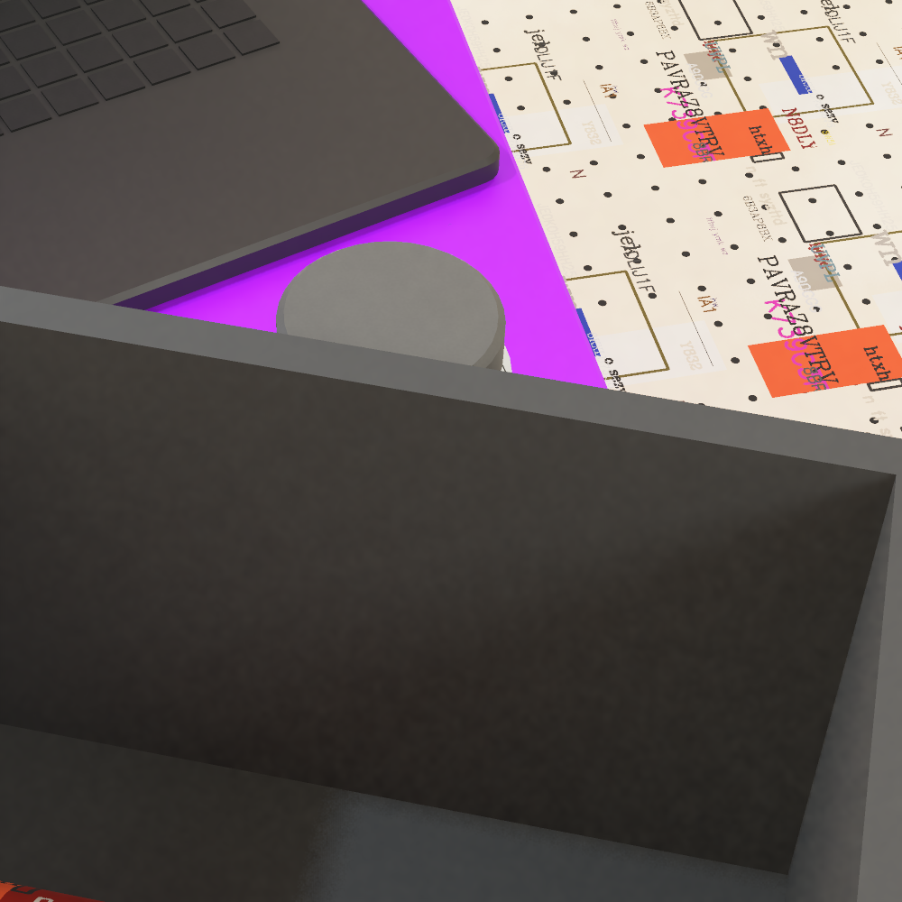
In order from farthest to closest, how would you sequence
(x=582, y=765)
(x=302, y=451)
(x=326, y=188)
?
(x=326, y=188)
(x=582, y=765)
(x=302, y=451)

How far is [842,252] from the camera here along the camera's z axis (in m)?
1.741

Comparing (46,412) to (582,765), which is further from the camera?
(582,765)

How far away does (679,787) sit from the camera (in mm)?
604

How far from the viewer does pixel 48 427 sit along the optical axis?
0.548m

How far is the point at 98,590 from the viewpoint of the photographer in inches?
23.33

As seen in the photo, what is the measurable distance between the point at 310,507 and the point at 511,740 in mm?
98

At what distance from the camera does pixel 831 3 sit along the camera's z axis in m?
1.961

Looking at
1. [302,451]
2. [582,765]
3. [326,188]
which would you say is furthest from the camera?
[326,188]

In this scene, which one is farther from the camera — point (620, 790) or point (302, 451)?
point (620, 790)

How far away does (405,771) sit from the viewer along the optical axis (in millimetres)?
625

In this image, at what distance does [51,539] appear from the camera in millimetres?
581

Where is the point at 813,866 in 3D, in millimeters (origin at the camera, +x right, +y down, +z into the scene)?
(88, 101, 542)

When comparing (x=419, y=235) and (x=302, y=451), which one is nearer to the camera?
(x=302, y=451)

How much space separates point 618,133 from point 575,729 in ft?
4.210

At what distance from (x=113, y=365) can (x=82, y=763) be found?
16.0 cm

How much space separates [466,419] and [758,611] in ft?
0.293

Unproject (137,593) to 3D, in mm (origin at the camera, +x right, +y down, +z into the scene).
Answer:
(-83, 38, 590)

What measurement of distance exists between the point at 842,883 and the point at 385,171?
1.352ft

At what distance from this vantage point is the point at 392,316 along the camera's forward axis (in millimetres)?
560

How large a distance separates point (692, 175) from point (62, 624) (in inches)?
49.46

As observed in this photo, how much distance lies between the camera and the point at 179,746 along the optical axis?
63.9cm

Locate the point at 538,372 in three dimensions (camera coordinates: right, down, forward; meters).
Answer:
(0.030, -0.027, 0.761)
